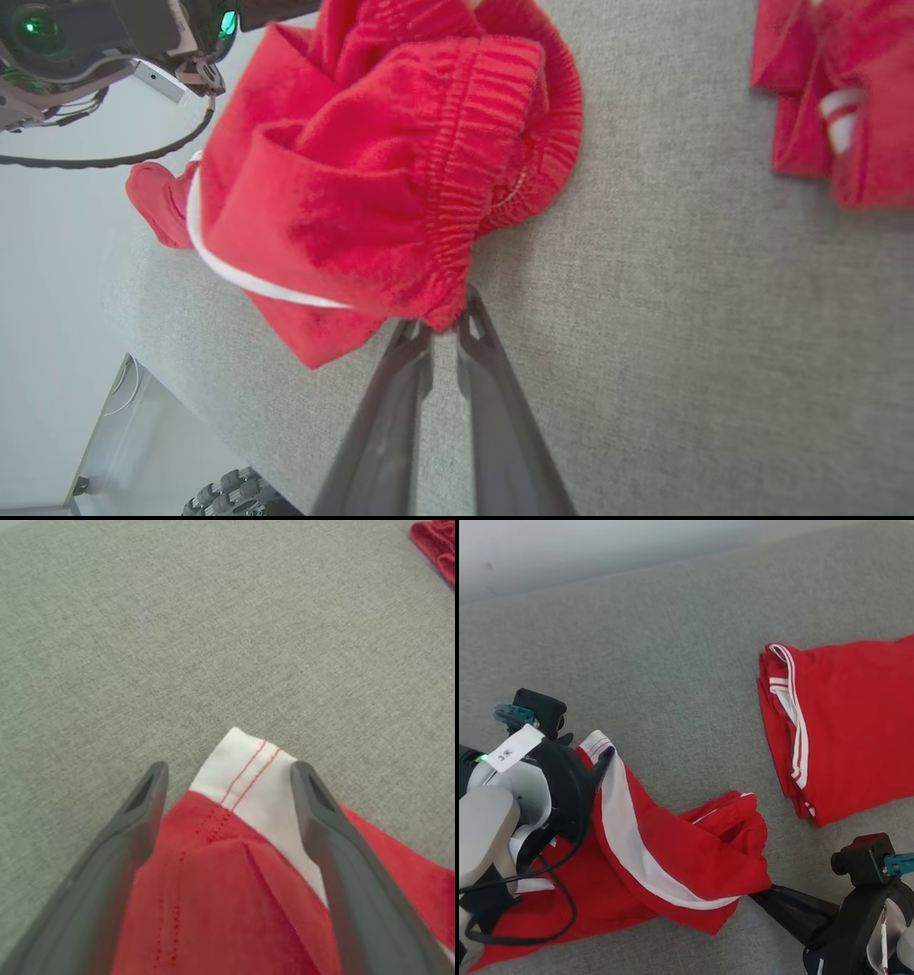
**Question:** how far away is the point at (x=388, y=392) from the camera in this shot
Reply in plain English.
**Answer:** Judging by eye, the point at (x=388, y=392) is 0.067 metres from the camera.

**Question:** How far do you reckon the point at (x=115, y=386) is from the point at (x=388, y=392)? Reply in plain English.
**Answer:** Measured in 3D, the distance from the point at (x=115, y=386) to the point at (x=388, y=392) is 1.272 metres.

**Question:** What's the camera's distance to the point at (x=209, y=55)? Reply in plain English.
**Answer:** The z-distance from the camera to the point at (x=209, y=55) is 0.144 metres.

